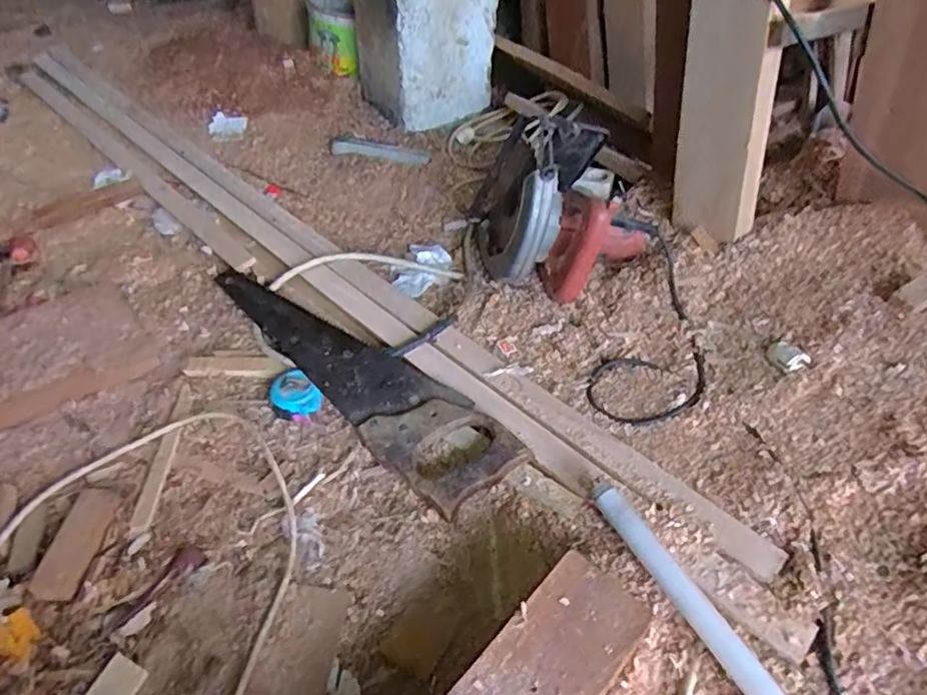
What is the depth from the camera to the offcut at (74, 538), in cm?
60.0
